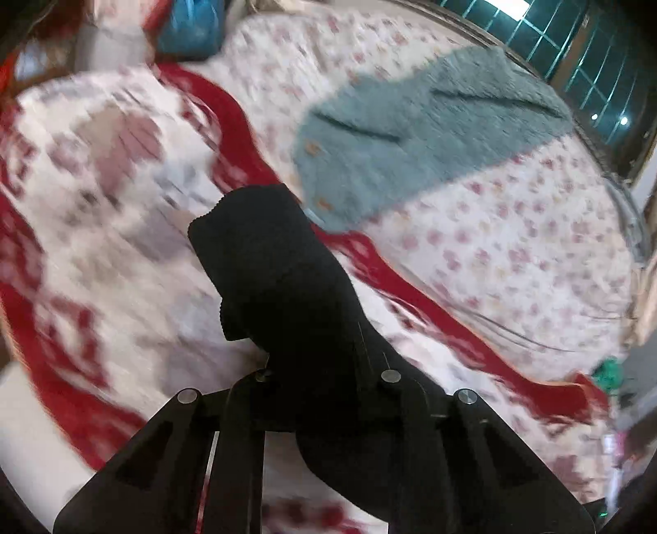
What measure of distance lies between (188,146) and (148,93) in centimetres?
15.1

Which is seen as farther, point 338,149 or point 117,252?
point 338,149

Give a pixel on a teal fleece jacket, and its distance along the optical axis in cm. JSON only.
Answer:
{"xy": [410, 127], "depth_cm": 39.0}

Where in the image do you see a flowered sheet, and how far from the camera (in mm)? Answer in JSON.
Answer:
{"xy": [513, 229], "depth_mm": 424}

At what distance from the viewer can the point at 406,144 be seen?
0.417 metres

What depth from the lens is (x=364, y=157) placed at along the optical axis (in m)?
0.425

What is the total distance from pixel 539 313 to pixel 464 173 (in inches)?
14.37

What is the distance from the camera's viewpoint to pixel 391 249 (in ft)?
1.513

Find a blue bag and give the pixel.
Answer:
(189, 24)

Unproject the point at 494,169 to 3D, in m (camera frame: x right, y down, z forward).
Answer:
(0.345, -0.206, 0.406)

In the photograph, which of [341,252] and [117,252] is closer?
[117,252]

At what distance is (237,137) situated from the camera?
405 millimetres

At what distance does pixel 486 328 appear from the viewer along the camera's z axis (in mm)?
450

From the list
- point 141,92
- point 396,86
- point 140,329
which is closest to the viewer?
point 140,329

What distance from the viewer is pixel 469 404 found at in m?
0.065

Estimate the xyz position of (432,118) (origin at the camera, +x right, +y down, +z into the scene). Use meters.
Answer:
(0.211, -0.298, 0.404)

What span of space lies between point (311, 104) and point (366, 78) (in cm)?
13.2

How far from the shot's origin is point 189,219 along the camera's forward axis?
286mm

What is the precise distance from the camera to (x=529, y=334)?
1.397ft

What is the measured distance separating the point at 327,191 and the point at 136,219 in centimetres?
32.2
